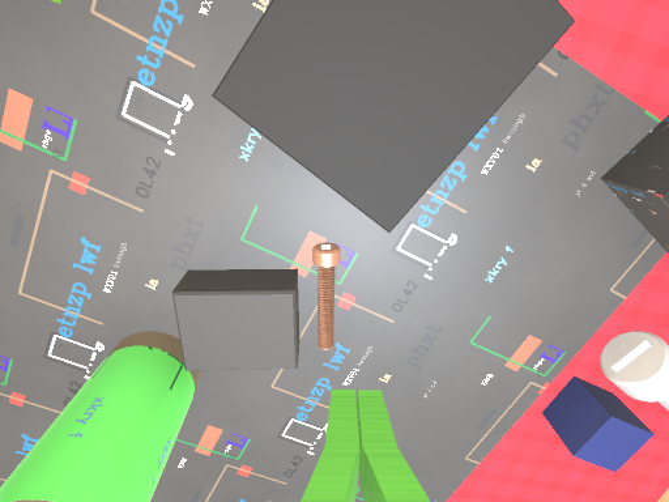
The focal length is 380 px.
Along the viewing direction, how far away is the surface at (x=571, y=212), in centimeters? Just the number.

21.5

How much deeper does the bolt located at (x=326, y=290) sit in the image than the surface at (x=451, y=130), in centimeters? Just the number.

6.5

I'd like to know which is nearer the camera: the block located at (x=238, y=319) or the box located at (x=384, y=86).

box

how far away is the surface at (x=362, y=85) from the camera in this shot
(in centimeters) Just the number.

14.1

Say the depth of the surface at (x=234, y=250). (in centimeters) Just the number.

21.5

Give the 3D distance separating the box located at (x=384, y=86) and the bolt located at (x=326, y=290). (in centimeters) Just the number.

11.3

